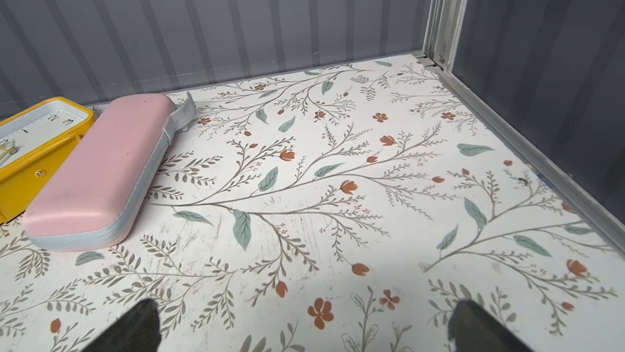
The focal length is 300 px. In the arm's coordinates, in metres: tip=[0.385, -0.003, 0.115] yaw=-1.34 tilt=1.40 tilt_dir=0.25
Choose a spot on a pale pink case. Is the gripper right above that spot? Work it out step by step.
Pale pink case: pixel (84, 209)
Spot straight below the gripper: below the picture
Offset right in the picture ≈ -0.174 m
Offset up in the picture ≈ 0.106 m
Picture right, in the arm's axes = (cos(yaw), sin(yaw)) = (cos(-1.34), sin(-1.34)) = (0.229, -0.973)
Picture up, in the arm's axes = (-sin(yaw), cos(yaw)) = (0.973, 0.229)
Move = offset right × picture right + offset up × picture up = -0.174 × (0.229, -0.973) + 0.106 × (0.973, 0.229) = (0.063, 0.194) m
Target = tip + move = (0.385, -0.003) + (0.063, 0.194) = (0.448, 0.191) m
Distance to move = √(0.063² + 0.194²) = 0.204 m
Lined up (within 0.02 m)? 0.204 ≥ 0.02, so no
